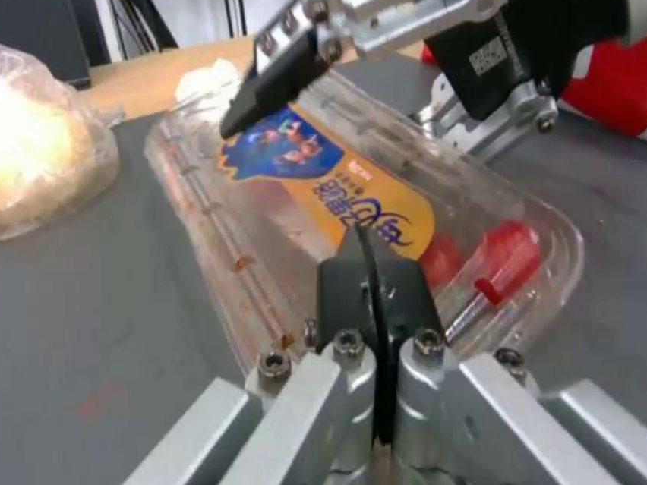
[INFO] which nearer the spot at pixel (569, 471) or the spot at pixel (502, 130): The spot at pixel (569, 471)
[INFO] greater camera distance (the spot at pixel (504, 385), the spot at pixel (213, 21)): The spot at pixel (213, 21)
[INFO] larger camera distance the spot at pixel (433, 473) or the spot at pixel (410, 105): The spot at pixel (410, 105)
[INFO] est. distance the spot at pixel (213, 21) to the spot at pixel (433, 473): 309.0 cm
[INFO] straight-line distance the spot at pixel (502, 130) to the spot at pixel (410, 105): 17.7 cm
